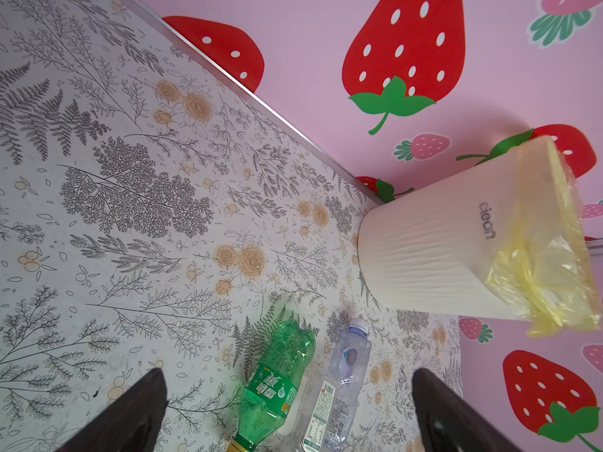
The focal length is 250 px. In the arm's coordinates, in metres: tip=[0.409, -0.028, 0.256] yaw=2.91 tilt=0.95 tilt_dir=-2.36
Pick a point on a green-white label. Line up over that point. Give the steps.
Green-white label: at (270, 385)
Spot straight below the gripper: (156, 343)
Offset right in the picture ≈ 0.119 m
Offset up in the picture ≈ -0.046 m
Picture right, in the arm's axes = (cos(yaw), sin(yaw)) = (cos(2.91), sin(2.91)) = (-0.973, 0.230)
Picture up, in the arm's axes = (-sin(yaw), cos(yaw)) = (-0.230, -0.973)
Move = offset right · picture right + offset up · picture up = 0.119 · (-0.973, 0.230) + (-0.046) · (-0.230, -0.973) = (-0.105, 0.072) m
Goal = tip + move = (0.409, -0.028) + (-0.105, 0.072) = (0.304, 0.044) m
Length of the move = √((-0.105)² + 0.072²) = 0.127 m
Lined up already (within 0.02 m)? 0.127 ≥ 0.02, so no
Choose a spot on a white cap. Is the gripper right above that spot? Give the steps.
White cap: at (358, 324)
Spot straight below the gripper: (156, 343)
Offset right in the picture ≈ 0.308 m
Offset up in the picture ≈ 0.016 m
Picture right, in the arm's axes = (cos(yaw), sin(yaw)) = (cos(2.91), sin(2.91)) = (-0.973, 0.230)
Picture up, in the arm's axes = (-sin(yaw), cos(yaw)) = (-0.230, -0.973)
Move = offset right · picture right + offset up · picture up = 0.308 · (-0.973, 0.230) + 0.016 · (-0.230, -0.973) = (-0.303, 0.055) m
Goal = tip + move = (0.409, -0.028) + (-0.303, 0.055) = (0.106, 0.027) m
Length of the move = √((-0.303)² + 0.055²) = 0.308 m
Lined up (within 0.02 m)? 0.308 ≥ 0.02, so no
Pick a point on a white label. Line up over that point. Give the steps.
White label: at (318, 422)
Spot straight below the gripper: (156, 343)
Offset right in the picture ≈ 0.191 m
Offset up in the picture ≈ -0.095 m
Picture right, in the arm's axes = (cos(yaw), sin(yaw)) = (cos(2.91), sin(2.91)) = (-0.973, 0.230)
Picture up, in the arm's axes = (-sin(yaw), cos(yaw)) = (-0.230, -0.973)
Move = offset right · picture right + offset up · picture up = 0.191 · (-0.973, 0.230) + (-0.095) · (-0.230, -0.973) = (-0.164, 0.136) m
Goal = tip + move = (0.409, -0.028) + (-0.164, 0.136) = (0.245, 0.108) m
Length of the move = √((-0.164)² + 0.136²) = 0.213 m
Lined up already (within 0.02 m)? 0.213 ≥ 0.02, so no
